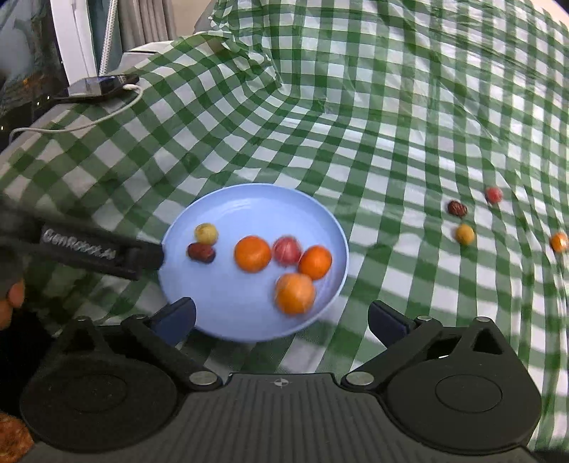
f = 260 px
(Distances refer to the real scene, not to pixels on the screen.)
measured distance the spot at <335, 199> to the spot at <117, 141>	301 mm.
the spot at <414, 265> camera distance	282 mm.
depth at the spot at <200, 116>	390 mm.
the spot at <117, 141> distance from viewpoint	277 mm.
